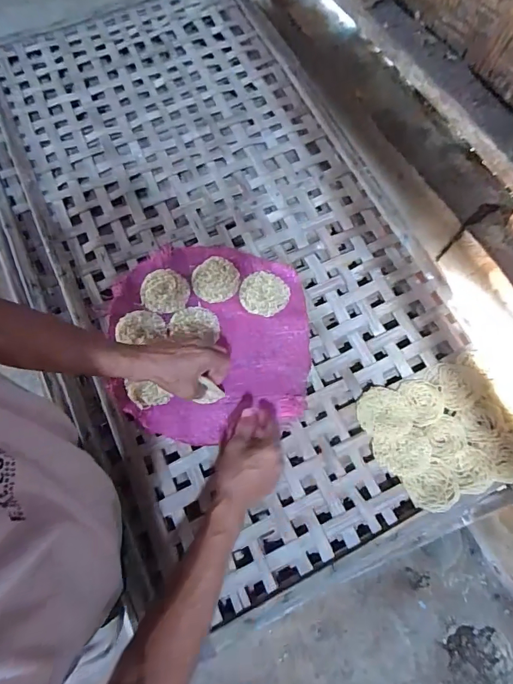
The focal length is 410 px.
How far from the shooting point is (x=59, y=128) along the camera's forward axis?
2.603 ft

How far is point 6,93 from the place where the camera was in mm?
806

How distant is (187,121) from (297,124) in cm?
21.6

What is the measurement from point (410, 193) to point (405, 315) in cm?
32.5

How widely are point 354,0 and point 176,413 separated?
0.883 m

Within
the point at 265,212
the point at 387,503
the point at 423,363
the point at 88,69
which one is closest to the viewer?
the point at 387,503

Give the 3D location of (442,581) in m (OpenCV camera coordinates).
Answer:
(0.551, 0.714, 1.237)

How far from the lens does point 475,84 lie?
2.681 feet

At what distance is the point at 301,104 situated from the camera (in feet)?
2.797

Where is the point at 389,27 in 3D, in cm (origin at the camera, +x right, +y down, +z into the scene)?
(26.1, -62.1, 86.5)

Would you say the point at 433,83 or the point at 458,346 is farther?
the point at 433,83

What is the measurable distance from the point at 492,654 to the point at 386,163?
1364 millimetres

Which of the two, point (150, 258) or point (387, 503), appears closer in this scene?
point (387, 503)

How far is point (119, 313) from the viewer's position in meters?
0.665

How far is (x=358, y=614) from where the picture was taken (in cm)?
121.8

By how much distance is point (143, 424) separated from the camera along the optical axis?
0.593 meters

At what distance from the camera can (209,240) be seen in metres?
0.740

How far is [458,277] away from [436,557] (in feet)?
2.898

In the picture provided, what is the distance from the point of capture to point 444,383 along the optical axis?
2.152 feet

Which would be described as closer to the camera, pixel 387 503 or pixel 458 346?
pixel 387 503

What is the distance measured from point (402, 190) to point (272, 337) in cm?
46.5

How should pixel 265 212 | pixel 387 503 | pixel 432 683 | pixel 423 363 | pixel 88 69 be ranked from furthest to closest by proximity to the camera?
pixel 432 683
pixel 88 69
pixel 265 212
pixel 423 363
pixel 387 503

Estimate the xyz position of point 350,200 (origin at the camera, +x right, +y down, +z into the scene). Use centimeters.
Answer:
(16.8, -25.5, 77.2)
